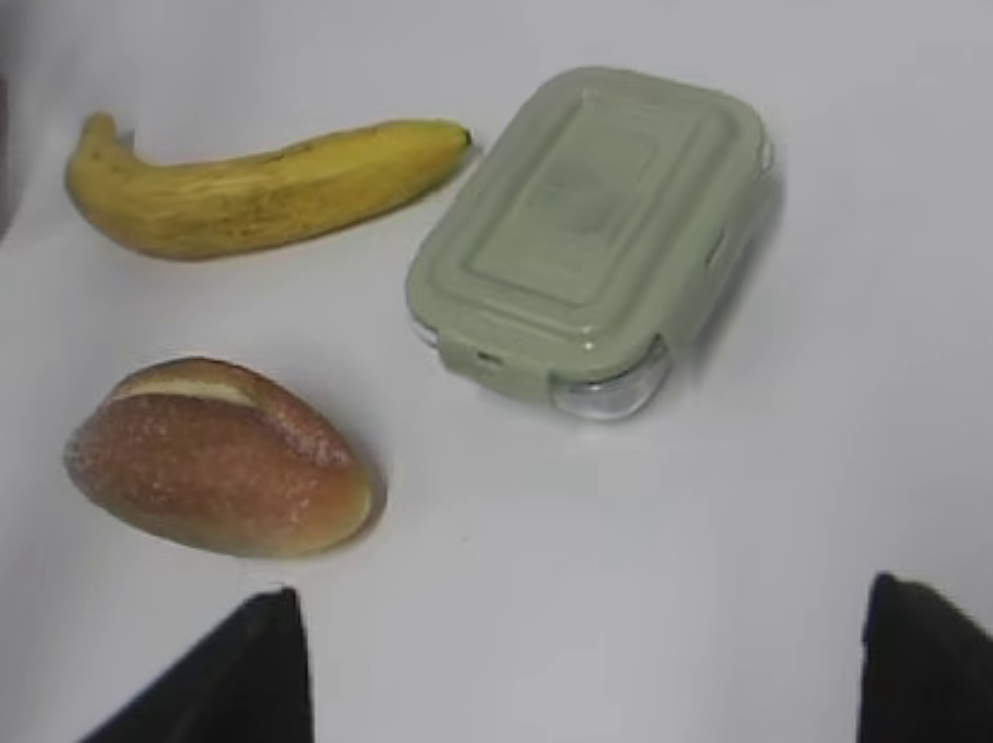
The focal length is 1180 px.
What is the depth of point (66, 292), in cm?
52.6
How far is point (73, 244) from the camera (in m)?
0.542
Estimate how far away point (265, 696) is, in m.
0.103
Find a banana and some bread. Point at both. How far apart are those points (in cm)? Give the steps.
Banana: at (200, 210), depth: about 49.5 cm
Bread: at (200, 455), depth: about 39.2 cm
Gap in the image plane: about 10.6 cm
Depth gap = 49.5 - 39.2 = 10.3 cm
Total distance = sqrt(gap in the image plane^2 + depth gap^2) = sqrt(10.6^2 + 10.3^2) = 14.8 cm
